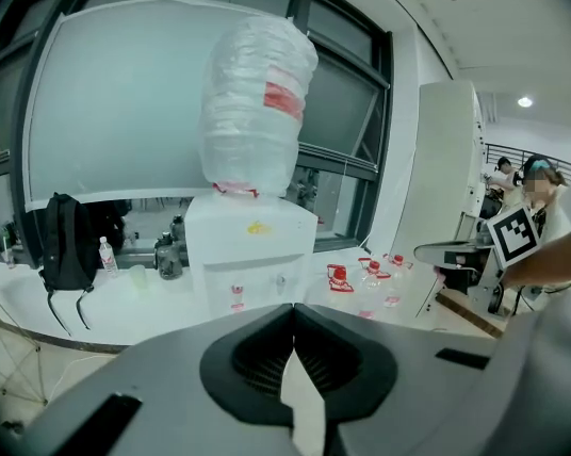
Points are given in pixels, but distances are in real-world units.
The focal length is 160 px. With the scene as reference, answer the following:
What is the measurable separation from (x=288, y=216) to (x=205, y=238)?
0.580 feet

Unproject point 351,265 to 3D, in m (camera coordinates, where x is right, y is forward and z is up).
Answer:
(0.413, 0.961, -0.242)

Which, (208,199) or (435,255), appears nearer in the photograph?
(435,255)

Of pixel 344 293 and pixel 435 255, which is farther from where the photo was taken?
pixel 344 293

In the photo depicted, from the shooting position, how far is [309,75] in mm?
312

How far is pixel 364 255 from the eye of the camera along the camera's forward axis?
4.279 ft

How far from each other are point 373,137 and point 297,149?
1.221 metres

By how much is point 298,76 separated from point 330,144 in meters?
0.928

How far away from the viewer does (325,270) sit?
1034 mm

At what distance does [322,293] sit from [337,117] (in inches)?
48.04

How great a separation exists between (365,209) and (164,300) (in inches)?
61.70

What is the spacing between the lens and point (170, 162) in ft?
2.319

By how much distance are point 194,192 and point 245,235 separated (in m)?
0.673

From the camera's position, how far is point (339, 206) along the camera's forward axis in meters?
1.671

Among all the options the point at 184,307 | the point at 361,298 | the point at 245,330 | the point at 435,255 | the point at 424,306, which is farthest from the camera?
the point at 424,306

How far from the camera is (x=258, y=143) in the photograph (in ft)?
0.979

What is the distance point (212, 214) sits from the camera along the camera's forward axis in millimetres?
288

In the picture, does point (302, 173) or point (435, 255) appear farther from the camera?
point (302, 173)

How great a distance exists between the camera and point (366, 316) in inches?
33.16

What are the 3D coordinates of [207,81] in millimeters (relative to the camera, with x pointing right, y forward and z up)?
(-179, 263, 327)

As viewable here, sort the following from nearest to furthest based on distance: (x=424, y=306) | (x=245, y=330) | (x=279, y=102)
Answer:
(x=245, y=330), (x=279, y=102), (x=424, y=306)

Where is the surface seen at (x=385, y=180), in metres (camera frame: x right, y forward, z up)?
(0.838, 1.189, 0.398)

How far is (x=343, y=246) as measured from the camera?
4.526 feet
